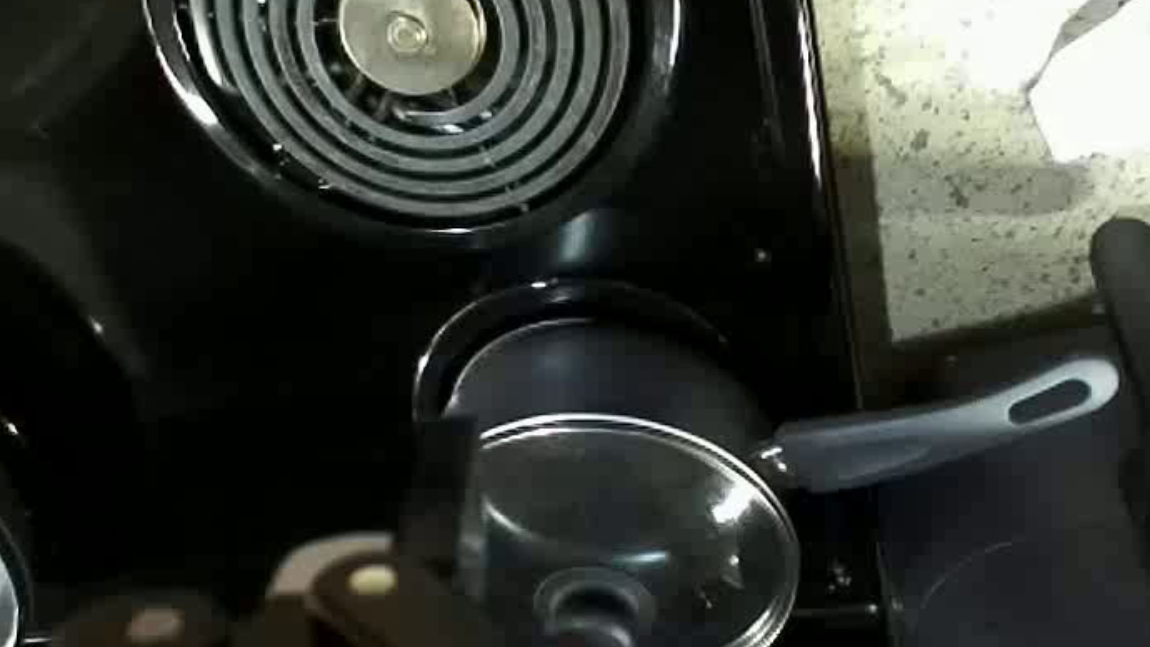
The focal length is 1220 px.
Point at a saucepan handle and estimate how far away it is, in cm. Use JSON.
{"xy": [832, 452], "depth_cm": 54.4}
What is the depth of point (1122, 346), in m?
0.55
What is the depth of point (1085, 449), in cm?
58.3
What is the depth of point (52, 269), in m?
0.64
